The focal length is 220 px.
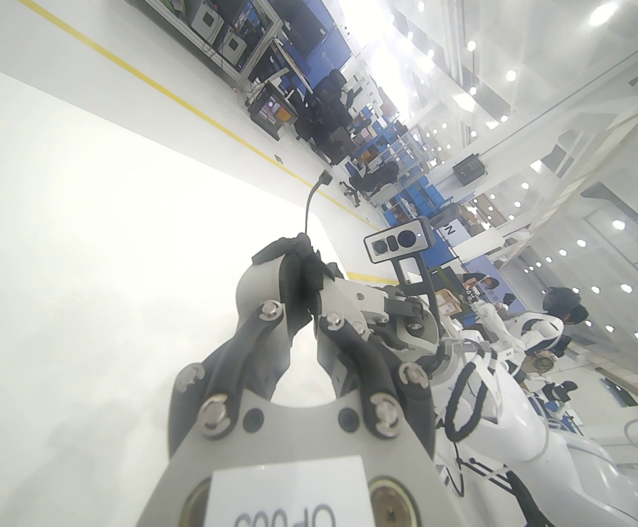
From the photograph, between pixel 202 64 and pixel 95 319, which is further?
pixel 202 64

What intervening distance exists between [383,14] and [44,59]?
694.3 cm

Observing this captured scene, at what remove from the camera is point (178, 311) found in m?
0.321

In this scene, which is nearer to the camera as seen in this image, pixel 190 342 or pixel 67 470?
pixel 67 470

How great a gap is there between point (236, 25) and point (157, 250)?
11.715 feet

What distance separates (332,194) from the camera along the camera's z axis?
390.2cm

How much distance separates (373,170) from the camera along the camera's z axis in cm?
496.7

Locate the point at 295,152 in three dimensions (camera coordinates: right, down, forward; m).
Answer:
(-0.176, -1.752, 3.553)

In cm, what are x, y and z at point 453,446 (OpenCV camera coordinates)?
(155.3, 194.5, 234.2)

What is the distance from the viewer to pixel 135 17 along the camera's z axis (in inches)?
80.34

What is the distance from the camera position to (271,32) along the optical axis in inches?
99.11

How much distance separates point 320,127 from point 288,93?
93.0 cm

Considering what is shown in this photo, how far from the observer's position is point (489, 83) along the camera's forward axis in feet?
19.183

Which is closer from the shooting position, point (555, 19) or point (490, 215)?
point (555, 19)

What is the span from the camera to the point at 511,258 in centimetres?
655.1

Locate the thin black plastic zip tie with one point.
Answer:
(324, 178)

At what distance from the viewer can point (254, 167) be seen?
7.589 ft

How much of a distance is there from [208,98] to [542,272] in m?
8.896
